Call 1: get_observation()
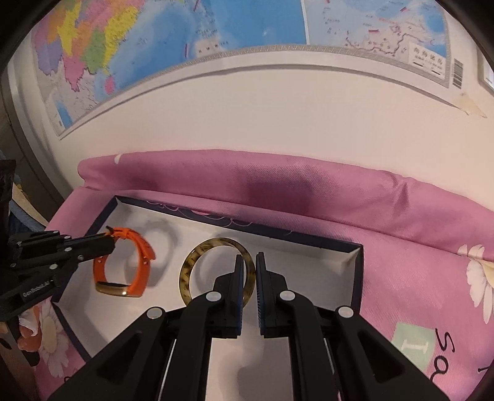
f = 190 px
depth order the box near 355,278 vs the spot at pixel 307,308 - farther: box near 355,278
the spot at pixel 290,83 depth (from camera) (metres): 0.136
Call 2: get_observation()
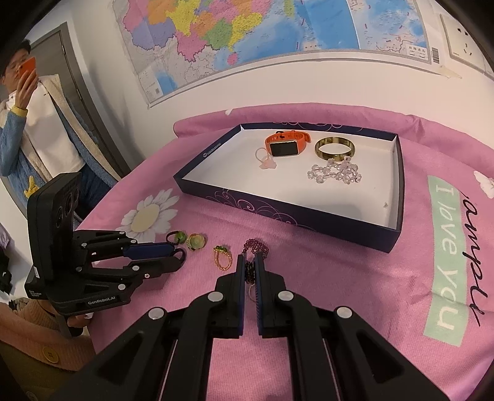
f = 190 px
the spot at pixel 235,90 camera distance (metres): 0.399
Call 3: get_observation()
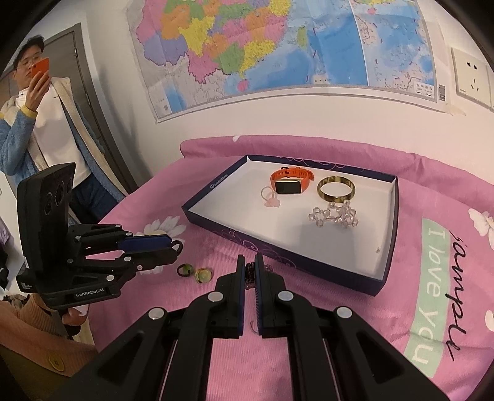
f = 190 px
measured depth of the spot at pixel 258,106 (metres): 0.394
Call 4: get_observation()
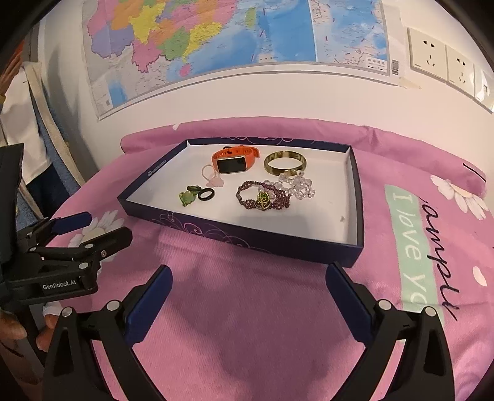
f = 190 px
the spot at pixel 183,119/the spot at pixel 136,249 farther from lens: spot at pixel 183,119
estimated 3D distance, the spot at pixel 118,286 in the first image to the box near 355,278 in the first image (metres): 0.183
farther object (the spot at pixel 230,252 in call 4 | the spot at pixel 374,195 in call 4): spot at pixel 374,195 in call 4
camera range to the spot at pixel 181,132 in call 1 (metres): 0.220
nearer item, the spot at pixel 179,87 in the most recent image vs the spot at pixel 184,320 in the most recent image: spot at pixel 184,320 in the most recent image
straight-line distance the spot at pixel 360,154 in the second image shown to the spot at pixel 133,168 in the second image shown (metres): 1.530
